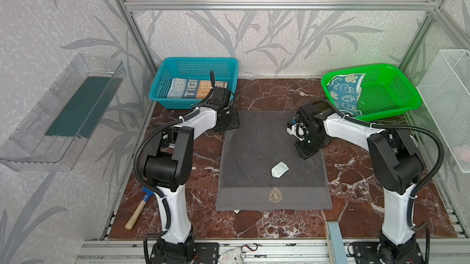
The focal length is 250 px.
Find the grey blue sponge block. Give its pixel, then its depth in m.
(340, 260), 0.698 m
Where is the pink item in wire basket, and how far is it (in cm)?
(465, 153), 73.8 cm
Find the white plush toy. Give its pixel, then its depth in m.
(231, 263), 0.707 m
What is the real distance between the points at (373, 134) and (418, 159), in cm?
10.8
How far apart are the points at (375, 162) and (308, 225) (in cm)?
38.6
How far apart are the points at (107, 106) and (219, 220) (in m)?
0.492
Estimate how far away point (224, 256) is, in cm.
71.6
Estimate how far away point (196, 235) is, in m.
0.798
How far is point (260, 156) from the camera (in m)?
0.956
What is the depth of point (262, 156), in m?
0.956
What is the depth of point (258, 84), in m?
1.216
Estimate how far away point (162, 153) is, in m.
0.557
